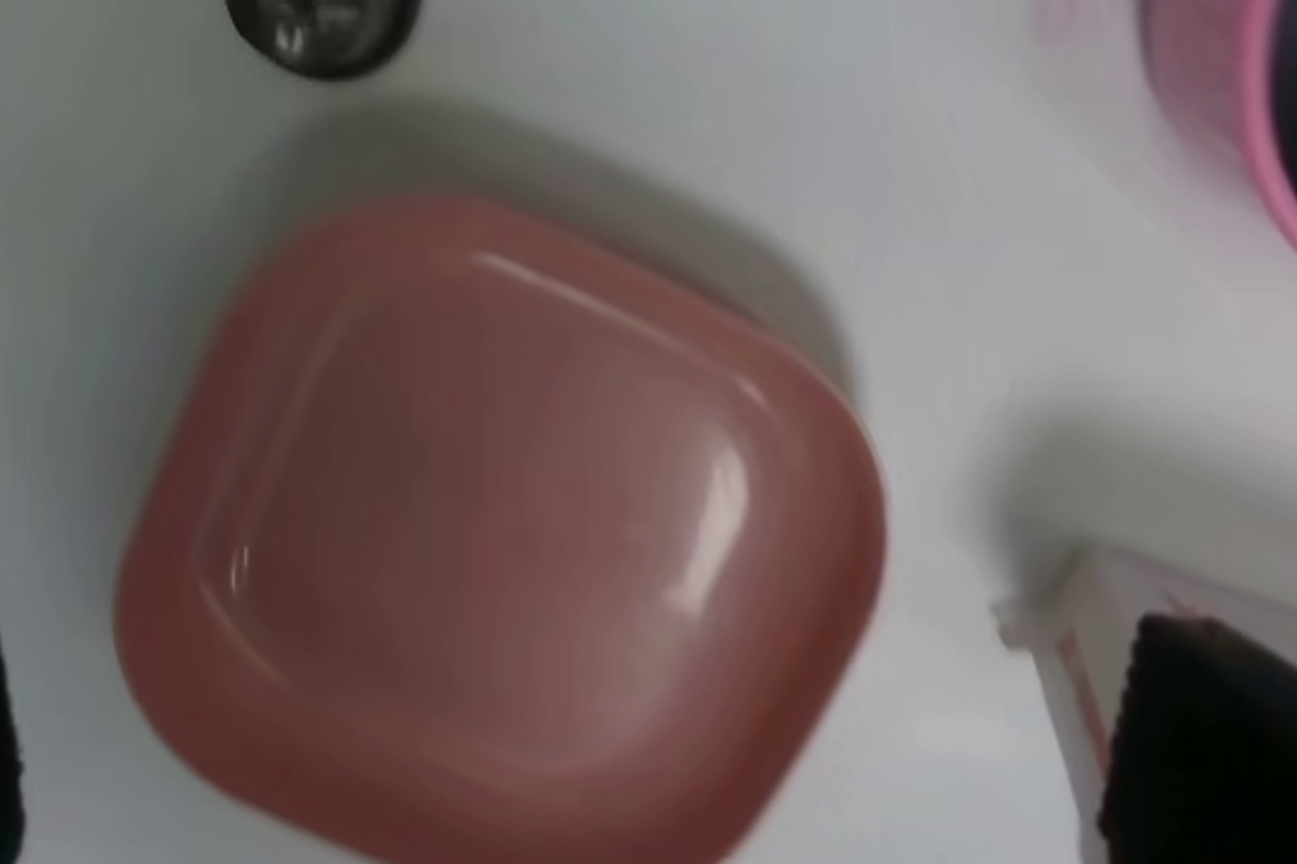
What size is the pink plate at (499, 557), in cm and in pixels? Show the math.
Real span: about 13.5 cm
Edges: (183, 418), (824, 703)
Apparent span = sqrt((824 - 183)^2 + (703 - 418)^2) = 702 px
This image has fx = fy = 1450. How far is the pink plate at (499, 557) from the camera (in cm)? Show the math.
Depth = focal length * real span / apparent span = 1450 * 13.5 / 702 = 27.9 cm
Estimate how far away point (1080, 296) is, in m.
0.28
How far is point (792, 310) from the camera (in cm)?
27.9
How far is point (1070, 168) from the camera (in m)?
0.27
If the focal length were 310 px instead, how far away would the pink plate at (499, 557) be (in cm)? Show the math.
Depth = focal length * real span / apparent span = 310 * 13.5 / 702 = 6.0 cm
